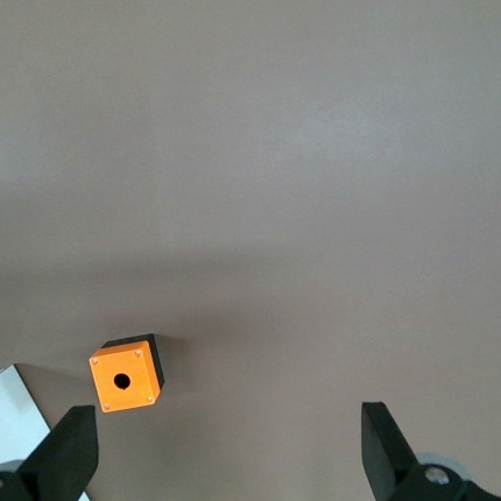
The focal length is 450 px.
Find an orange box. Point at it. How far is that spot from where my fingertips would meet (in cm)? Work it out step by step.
Where the fingertips would meet: at (229, 411), depth ≈ 16.4 cm
Orange box: at (125, 367), depth ≈ 58.3 cm
Forward = object depth − fingertip depth = 58.3 − 16.4 = 41.9 cm
Right of the fingertips ≈ -16.3 cm
Down from the fingertips ≈ 9.6 cm
Distance = √(forward² + right² + down²) = √(41.9² + (-16.3)² + 9.6²) = 46.0 cm
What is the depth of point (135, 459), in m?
0.67
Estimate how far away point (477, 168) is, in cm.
60.0
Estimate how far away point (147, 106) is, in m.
0.60
